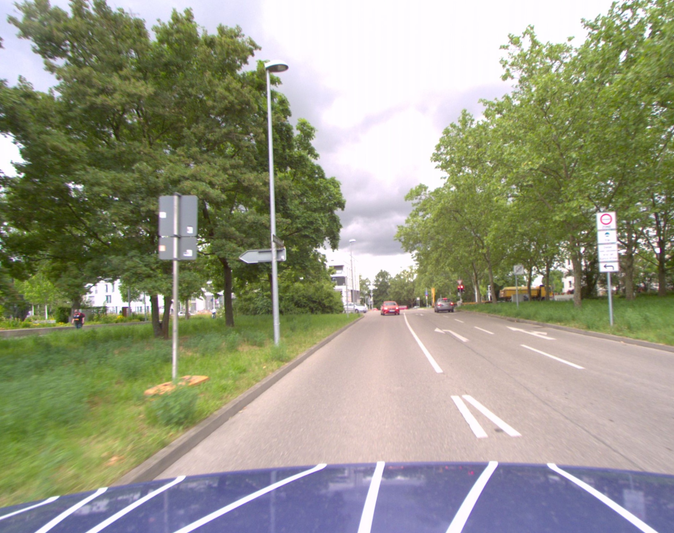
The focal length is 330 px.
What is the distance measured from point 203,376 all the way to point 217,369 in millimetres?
458

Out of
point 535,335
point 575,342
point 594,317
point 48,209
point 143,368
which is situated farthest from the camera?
point 594,317

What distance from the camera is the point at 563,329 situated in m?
11.7

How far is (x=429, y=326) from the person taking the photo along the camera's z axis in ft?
54.1

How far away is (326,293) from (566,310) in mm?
23766

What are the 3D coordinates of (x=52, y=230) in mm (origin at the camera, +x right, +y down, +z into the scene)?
(-7894, -949, 10739)

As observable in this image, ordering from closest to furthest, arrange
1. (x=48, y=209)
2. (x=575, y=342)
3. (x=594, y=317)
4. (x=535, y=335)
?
(x=575, y=342), (x=48, y=209), (x=535, y=335), (x=594, y=317)

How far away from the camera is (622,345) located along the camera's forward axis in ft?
26.9

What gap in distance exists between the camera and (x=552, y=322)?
13.4 m

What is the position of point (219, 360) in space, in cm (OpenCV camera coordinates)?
(-288, 237, 867)

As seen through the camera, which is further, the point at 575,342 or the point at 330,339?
the point at 330,339

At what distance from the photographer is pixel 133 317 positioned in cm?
3331

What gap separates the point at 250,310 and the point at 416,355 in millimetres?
28892

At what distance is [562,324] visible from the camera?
1277 centimetres

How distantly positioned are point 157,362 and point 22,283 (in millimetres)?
7598

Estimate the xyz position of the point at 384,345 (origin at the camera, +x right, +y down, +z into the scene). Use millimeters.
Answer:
(1616, 2589, 10652)

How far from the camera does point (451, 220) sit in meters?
27.3

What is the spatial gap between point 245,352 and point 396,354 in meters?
4.42

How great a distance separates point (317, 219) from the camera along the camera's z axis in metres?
15.7

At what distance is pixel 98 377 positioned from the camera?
22.1 ft

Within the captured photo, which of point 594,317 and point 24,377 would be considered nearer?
point 24,377

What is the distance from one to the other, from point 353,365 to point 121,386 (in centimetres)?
442

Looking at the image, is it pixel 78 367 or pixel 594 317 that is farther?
pixel 594 317
